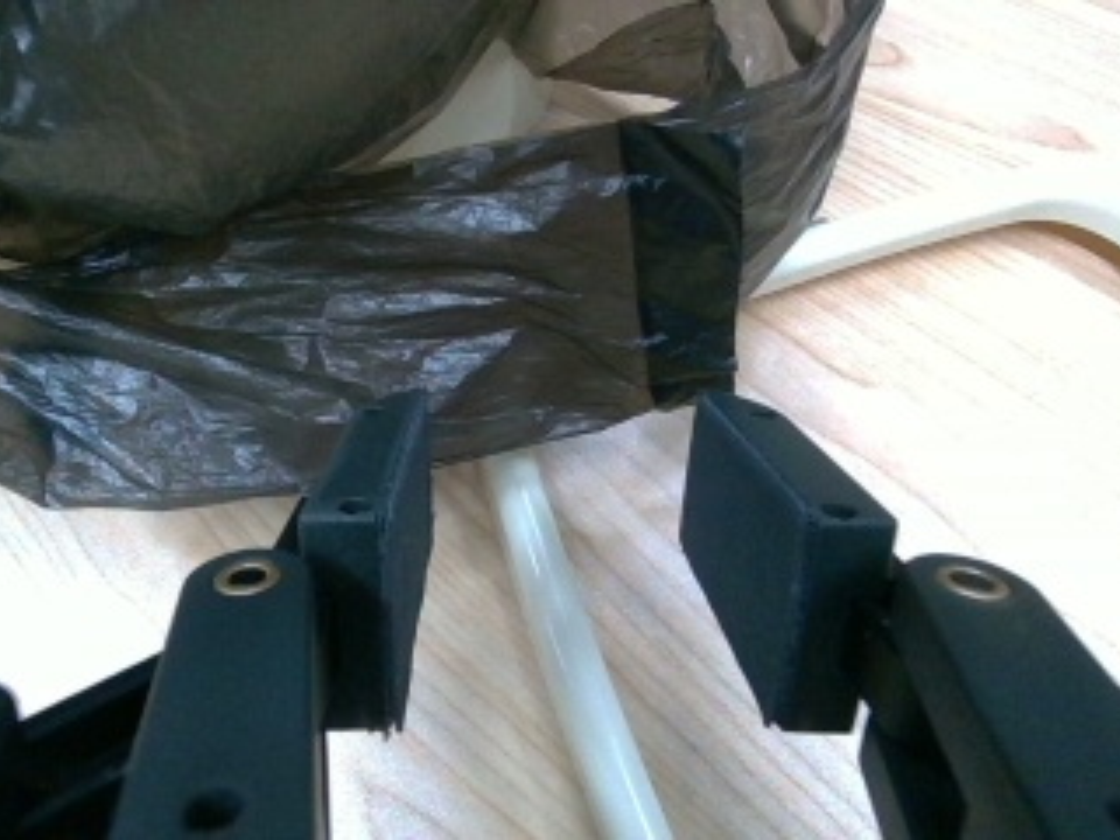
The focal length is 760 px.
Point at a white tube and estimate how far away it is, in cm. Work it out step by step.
Location: (596, 733)
Edge pixels: (541, 660), (593, 641)
Apparent size = sqrt((593 - 541)^2 + (660 - 641)^2) = 55 px
Real size: about 1.0 cm
Depth = focal length * real size / apparent size = 760 * 1.0 / 55 = 13.8 cm
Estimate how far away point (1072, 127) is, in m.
0.19
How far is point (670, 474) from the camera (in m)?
0.16
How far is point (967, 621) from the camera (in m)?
0.06
